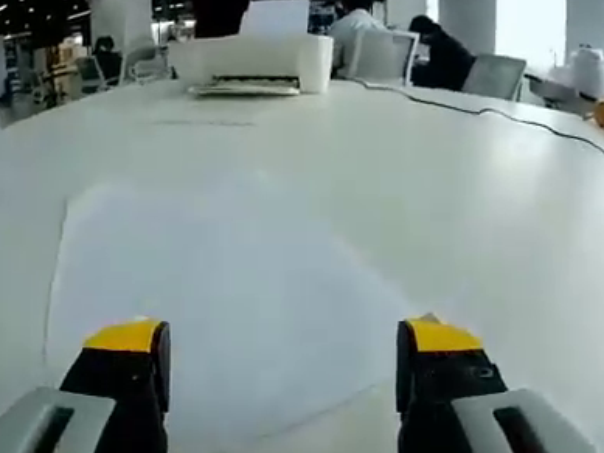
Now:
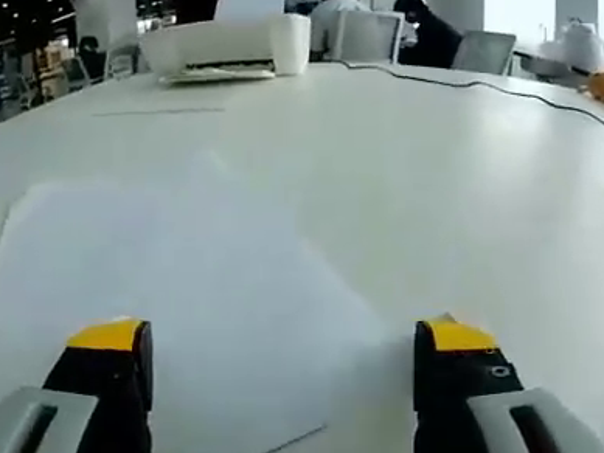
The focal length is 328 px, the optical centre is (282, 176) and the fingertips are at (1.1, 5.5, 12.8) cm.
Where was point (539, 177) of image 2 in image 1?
[541, 203]
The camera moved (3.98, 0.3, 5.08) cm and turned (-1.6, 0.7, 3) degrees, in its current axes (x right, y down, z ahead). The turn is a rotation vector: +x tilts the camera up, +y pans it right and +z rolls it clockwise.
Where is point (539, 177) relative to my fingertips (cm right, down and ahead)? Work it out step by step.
Same point in image 1: (541, 203)
Lens distortion: too large to triangulate
Depth ≈ 23.0 cm
Right of the camera ≈ 23.4 cm
Down from the camera ≈ 0.1 cm
From the fingertips = (right, down, depth) − fingertips = (23.4, 0.1, 23.0) − (1.1, 5.5, 12.8) = (22.3, -5.4, 10.2) cm
Would the fingertips close on that exact spot? no
